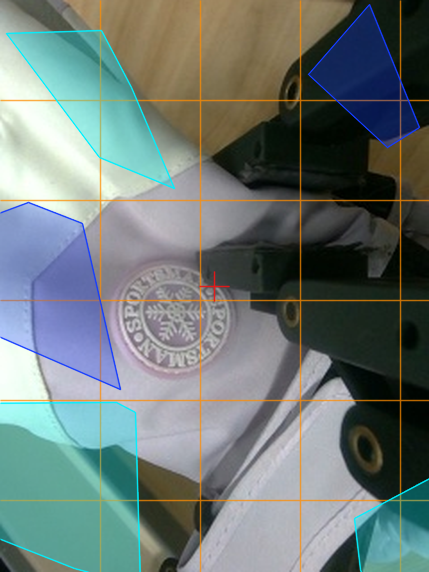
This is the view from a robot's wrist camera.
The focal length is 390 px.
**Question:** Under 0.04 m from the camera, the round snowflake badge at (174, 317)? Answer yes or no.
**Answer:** No.

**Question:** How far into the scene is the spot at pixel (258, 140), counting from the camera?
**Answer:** Approximately 0.078 m.

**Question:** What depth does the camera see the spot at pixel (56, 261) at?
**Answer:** About 0.083 m from the camera.

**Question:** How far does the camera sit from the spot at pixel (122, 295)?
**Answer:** Estimated at 0.088 m.

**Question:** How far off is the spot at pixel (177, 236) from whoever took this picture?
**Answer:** That's 0.091 m.

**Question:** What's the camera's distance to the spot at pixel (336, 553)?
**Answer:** Around 0.096 m.

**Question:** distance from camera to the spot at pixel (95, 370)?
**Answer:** Somewhere near 0.086 m.

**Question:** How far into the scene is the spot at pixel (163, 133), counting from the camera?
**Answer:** Estimated at 0.084 m.

